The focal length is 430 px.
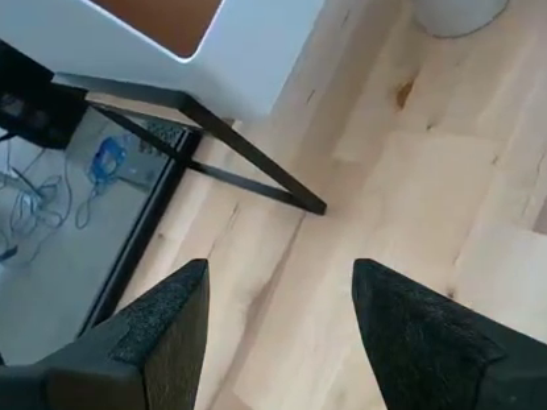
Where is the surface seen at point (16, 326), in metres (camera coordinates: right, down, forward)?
(-1.246, 0.588, 1.975)

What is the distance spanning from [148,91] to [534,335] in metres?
0.276

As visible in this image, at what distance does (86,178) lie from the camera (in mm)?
2088

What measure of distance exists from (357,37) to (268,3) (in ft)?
0.761

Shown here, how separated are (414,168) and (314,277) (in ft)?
0.391

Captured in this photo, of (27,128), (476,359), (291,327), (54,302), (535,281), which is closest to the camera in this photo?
(476,359)

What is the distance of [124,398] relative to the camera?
5.0 cm

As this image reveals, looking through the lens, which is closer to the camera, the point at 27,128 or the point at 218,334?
the point at 218,334

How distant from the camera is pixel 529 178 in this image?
0.972ft

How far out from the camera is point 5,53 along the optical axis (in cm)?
202.1

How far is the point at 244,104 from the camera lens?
0.755 feet

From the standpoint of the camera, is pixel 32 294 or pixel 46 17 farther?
pixel 32 294

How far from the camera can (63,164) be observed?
2.286 meters

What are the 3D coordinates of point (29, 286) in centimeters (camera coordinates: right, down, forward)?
(-121.6, 40.7, 203.7)

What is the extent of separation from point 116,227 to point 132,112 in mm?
1584

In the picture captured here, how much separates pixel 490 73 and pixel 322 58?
167mm

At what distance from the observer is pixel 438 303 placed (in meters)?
0.081

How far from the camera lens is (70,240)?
1962mm

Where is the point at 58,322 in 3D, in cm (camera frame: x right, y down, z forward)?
(-93.6, 51.1, 179.0)

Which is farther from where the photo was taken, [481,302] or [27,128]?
[27,128]

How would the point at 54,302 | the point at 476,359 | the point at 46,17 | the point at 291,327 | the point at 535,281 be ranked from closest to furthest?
1. the point at 476,359
2. the point at 46,17
3. the point at 535,281
4. the point at 291,327
5. the point at 54,302

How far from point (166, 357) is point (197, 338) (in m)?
0.021

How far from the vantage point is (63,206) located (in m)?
2.117
